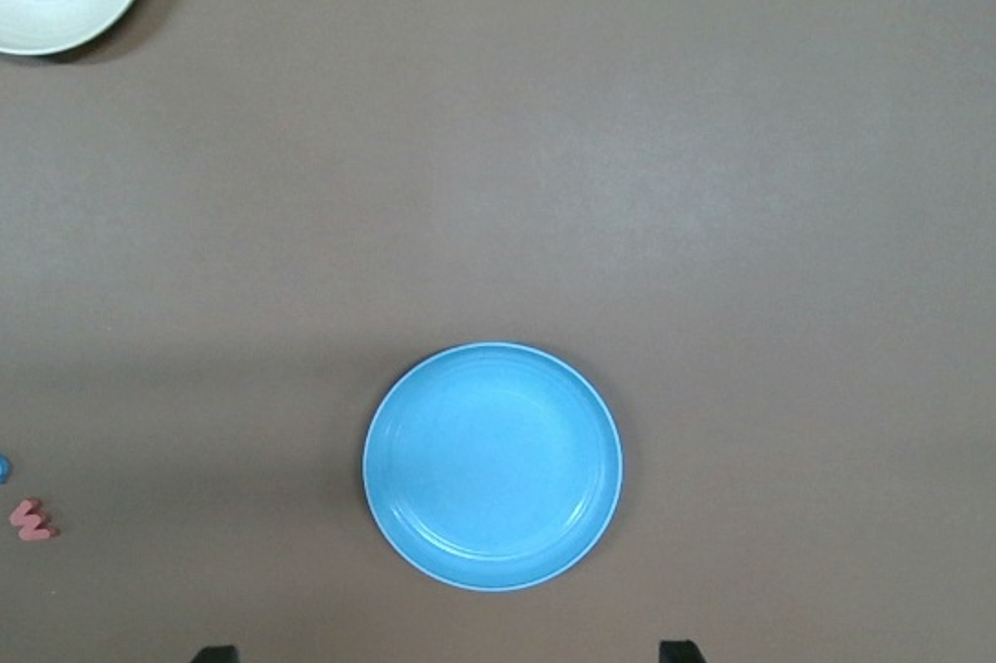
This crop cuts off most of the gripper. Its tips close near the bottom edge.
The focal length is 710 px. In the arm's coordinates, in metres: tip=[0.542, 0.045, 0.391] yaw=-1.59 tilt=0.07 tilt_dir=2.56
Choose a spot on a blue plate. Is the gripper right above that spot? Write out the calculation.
Blue plate: at (495, 467)
Spot straight below the gripper: (497, 384)
Offset right in the picture ≈ -0.003 m
Offset up in the picture ≈ -0.067 m
Picture right, in the arm's axes = (cos(yaw), sin(yaw)) = (cos(-1.59), sin(-1.59)) = (-0.019, -1.000)
Picture up, in the arm's axes = (-sin(yaw), cos(yaw)) = (1.000, -0.019)
Move = offset right · picture right + offset up · picture up = -0.003 · (-0.019, -1.000) + (-0.067) · (1.000, -0.019) = (-0.067, 0.004) m
New position = tip + move = (0.542, 0.045) + (-0.067, 0.004) = (0.475, 0.049) m
Distance to move = √((-0.067)² + 0.004²) = 0.067 m
Lined up (within 0.02 m)? 0.067 ≥ 0.02, so no
